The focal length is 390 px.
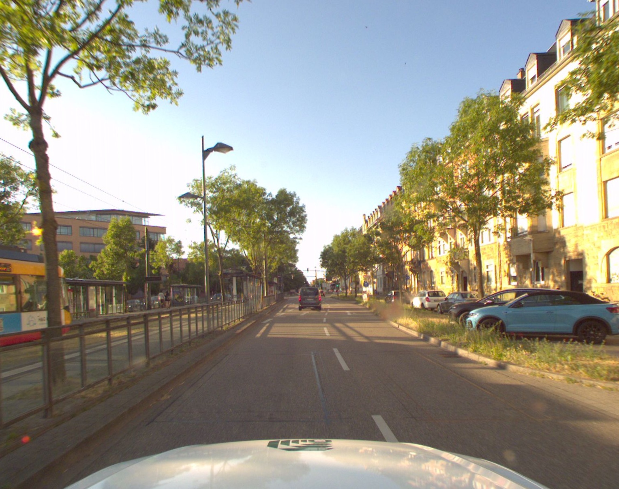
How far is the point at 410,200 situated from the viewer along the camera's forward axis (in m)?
18.6

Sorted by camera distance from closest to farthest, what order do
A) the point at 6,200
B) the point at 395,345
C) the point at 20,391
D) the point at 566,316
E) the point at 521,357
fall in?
the point at 20,391, the point at 521,357, the point at 395,345, the point at 566,316, the point at 6,200

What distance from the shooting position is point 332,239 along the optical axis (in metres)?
69.7

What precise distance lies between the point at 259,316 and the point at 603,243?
19.7 metres

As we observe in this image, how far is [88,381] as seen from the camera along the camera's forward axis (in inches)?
208

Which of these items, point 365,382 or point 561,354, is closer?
point 365,382

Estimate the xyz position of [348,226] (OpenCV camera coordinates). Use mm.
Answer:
(5579, -2471, 59031)

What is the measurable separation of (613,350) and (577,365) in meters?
4.52

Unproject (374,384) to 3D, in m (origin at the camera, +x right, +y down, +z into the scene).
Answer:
(1.04, 2.23, 6.19)

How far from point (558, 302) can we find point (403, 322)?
567cm

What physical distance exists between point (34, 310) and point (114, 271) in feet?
146

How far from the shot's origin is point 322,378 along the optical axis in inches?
263

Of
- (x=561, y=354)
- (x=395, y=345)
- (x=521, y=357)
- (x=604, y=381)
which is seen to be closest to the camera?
(x=604, y=381)

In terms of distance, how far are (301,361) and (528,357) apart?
4.43 meters

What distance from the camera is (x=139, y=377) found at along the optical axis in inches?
232

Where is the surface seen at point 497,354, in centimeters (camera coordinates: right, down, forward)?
(390, 227, 813)

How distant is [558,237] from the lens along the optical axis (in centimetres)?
2659

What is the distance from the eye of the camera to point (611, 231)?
73.0ft

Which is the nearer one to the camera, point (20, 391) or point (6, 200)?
point (20, 391)

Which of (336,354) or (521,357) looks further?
(336,354)

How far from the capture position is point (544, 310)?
39.4ft

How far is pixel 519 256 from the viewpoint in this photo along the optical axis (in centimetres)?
2969

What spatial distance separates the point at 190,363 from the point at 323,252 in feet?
200
